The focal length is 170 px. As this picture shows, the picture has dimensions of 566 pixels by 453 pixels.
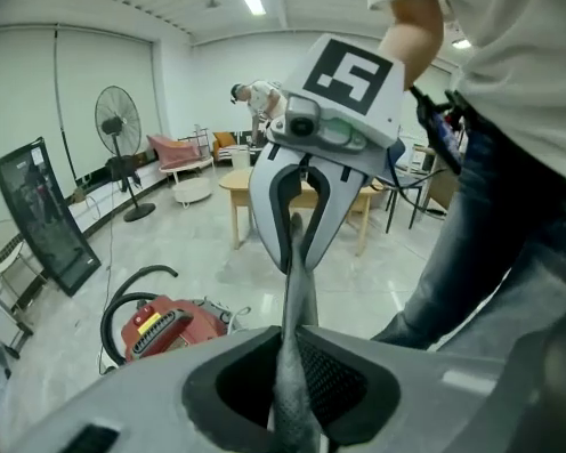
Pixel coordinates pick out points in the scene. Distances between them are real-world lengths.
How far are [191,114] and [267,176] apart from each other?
4274mm

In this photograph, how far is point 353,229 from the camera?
138.8 cm

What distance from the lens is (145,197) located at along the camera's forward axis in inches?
87.84

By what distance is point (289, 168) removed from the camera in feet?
0.483

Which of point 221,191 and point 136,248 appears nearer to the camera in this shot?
point 136,248

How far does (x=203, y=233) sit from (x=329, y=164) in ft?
4.715

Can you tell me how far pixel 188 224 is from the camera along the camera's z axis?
59.62 inches

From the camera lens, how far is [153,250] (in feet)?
3.909

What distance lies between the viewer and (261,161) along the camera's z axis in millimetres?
149

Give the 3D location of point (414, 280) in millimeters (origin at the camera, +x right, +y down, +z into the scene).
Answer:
(838, 328, 898)

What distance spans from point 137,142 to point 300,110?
3396mm

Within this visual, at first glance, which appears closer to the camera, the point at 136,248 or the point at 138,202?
the point at 136,248

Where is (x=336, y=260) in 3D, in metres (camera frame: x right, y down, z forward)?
(0.348, 0.222, 1.081)

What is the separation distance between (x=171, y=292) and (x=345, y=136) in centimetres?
110.9

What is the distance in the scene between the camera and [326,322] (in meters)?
0.723

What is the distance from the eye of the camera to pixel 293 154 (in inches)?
5.72

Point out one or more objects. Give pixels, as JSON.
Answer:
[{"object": "dust bag", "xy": [294, 296]}]

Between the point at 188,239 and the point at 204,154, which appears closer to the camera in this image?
the point at 188,239
